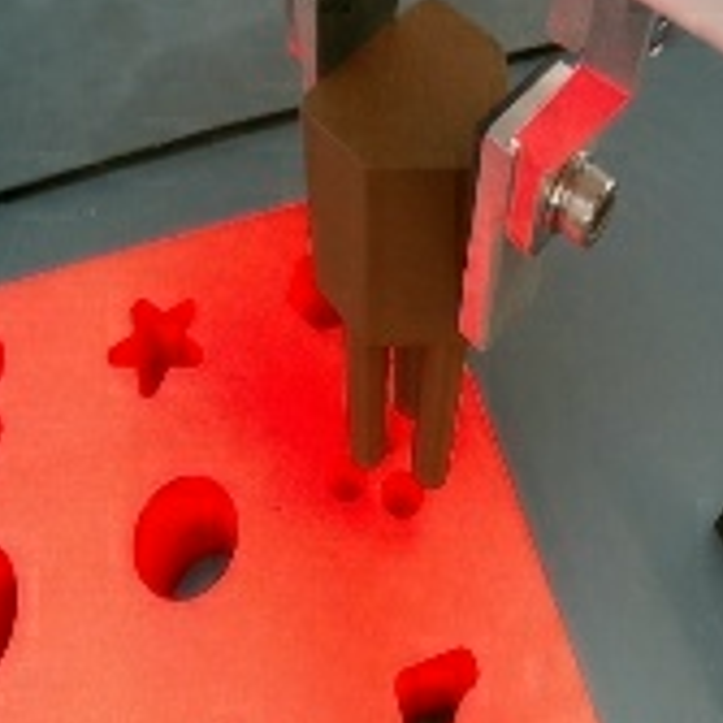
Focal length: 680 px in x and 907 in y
What's the straight distance from pixel column 71, row 586 over to pixel column 569, row 413, in metres? Use a full sentence. -> The estimated distance from pixel column 569, row 413 to pixel column 71, row 586 is 0.215 meters.
Can you tell if pixel column 396, row 15 is closer to the camera than pixel column 188, row 192? (Y/N) -> Y
I'd like to know the distance between pixel column 595, row 569 and pixel column 487, row 517. Give it in metres. Use a full sentence. -> A straight line from pixel column 595, row 569 to pixel column 487, row 517 would be 0.074 meters long.
Could you estimate how far pixel column 71, row 586 is from the camera, in metres? Use a full sentence. -> Relative to the camera, pixel column 71, row 586 sits at a depth of 0.224 meters.
At what distance from the camera does pixel column 569, row 413 appear, in metres? Use a full sentence. -> Pixel column 569, row 413 lies at roughly 0.313 meters from the camera.
How far does pixel column 500, row 716 sit from pixel column 188, row 192, in metres? Use a full sentence. -> The vector from pixel column 188, row 192 to pixel column 500, row 716 has a length of 0.268 meters.
Please tell me the depth of pixel column 487, row 517 as seen from the camera. Give it in metres. Use a full sentence. -> From where the picture was taken, pixel column 487, row 517 is about 0.234 meters away.
which one closer to camera, pixel column 595, row 569 or pixel column 500, row 716? Use a full sentence. -> Of pixel column 595, row 569 and pixel column 500, row 716, nearest the camera position is pixel column 500, row 716.
